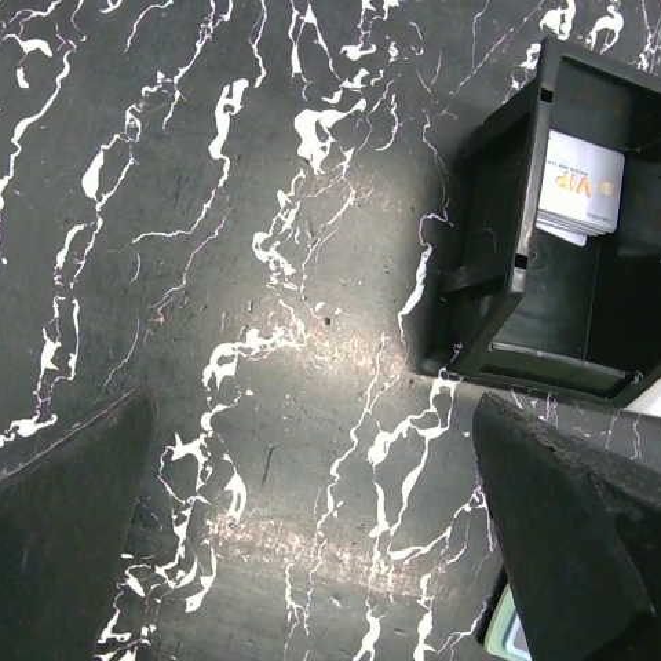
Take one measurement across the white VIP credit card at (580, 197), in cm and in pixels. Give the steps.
Physical size ≈ 5.7 cm
Edges: (575, 228), (589, 144)
Size in the image = √((589 − 575)² + (228 − 144)²) = 85 px
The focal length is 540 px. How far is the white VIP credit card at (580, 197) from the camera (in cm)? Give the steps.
Depth = focal length × physical size ÷ size in the image = 540 × 5.7 ÷ 85 = 36.2 cm
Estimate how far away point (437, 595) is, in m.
0.325
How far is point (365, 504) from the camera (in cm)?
31.9
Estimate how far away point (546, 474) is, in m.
0.101
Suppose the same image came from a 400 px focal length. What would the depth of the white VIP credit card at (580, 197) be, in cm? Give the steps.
Depth = focal length × physical size ÷ size in the image = 400 × 5.7 ÷ 85 = 26.8 cm
